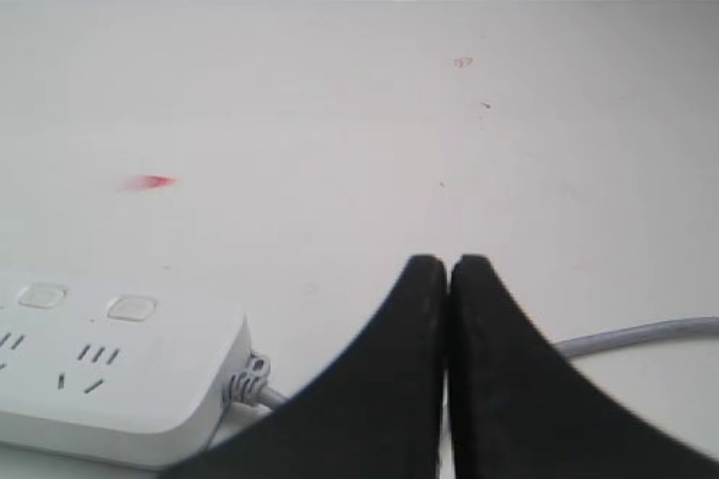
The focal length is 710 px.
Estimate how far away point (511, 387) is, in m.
0.075
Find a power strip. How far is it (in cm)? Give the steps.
Position in the image: (91, 368)
Opposite edges: (101, 459), (117, 279)
Span in the image = √((117 − 101)² + (459 − 279)²) = 181 px
True span ≈ 7.6 cm
Depth = focal length × true span / span in the image = 710 × 7.6 / 181 = 29.8 cm
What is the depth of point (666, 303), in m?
0.364
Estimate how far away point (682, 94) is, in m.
0.539
